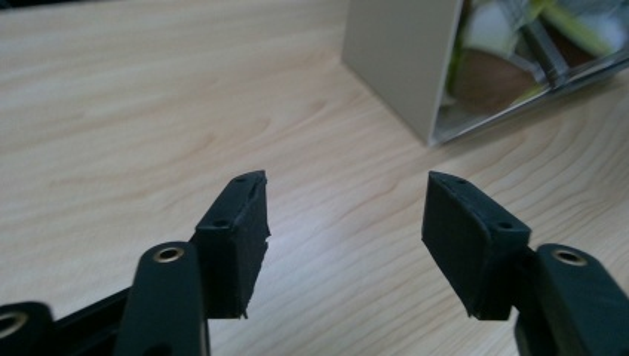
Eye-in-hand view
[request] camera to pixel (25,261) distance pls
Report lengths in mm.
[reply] Approximately 162 millimetres.
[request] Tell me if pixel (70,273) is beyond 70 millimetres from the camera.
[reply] Yes.
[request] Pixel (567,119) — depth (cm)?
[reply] The depth is 27.6 centimetres.
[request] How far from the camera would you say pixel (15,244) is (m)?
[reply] Roughly 0.167 metres.
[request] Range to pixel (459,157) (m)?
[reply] Somewhere near 0.236 metres.
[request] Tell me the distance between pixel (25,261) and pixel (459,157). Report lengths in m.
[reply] My estimate is 0.269 metres.
